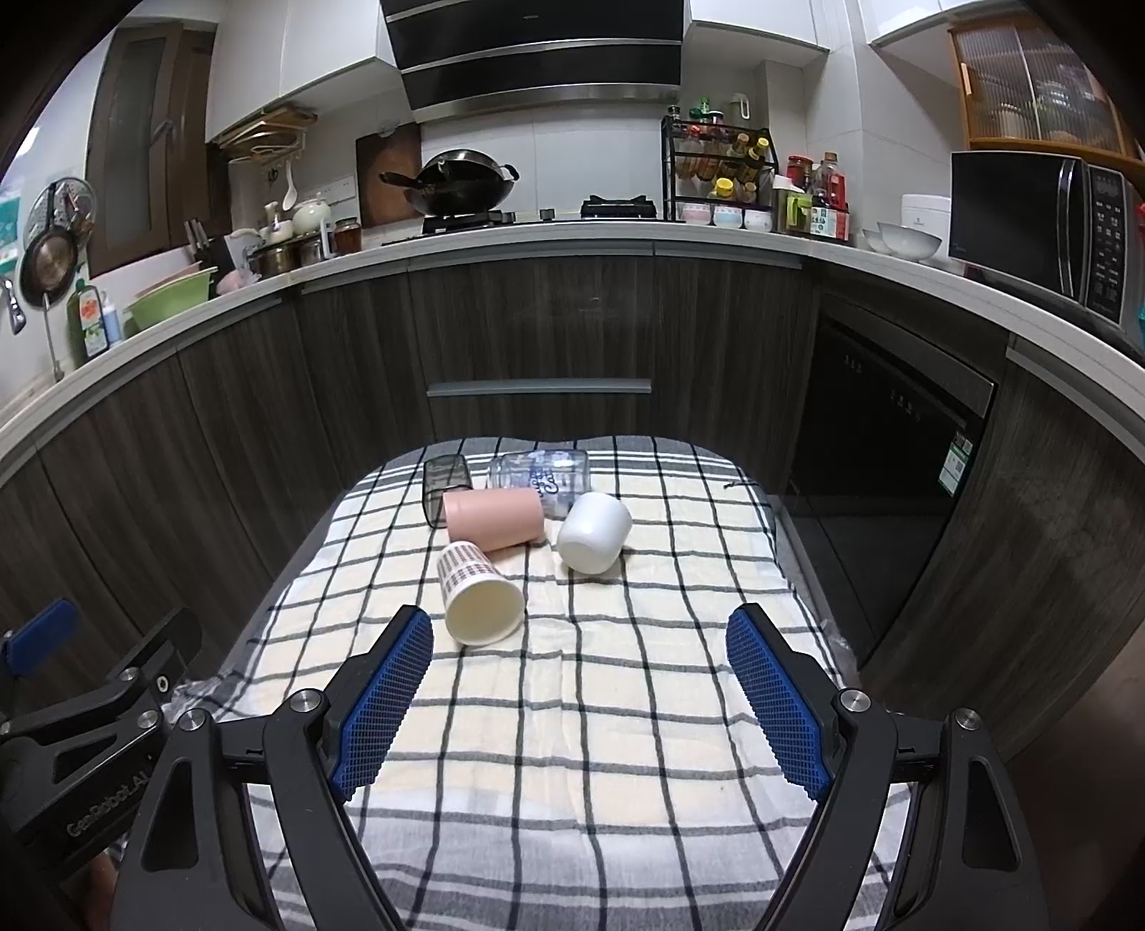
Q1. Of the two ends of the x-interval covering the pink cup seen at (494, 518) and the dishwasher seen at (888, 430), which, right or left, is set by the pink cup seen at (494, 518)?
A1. left

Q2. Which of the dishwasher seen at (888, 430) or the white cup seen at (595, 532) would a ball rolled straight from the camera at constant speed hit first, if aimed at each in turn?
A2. the white cup

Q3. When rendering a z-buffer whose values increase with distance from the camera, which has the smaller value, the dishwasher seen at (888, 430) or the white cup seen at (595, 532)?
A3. the white cup

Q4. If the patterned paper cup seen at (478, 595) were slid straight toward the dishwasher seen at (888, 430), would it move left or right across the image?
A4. right

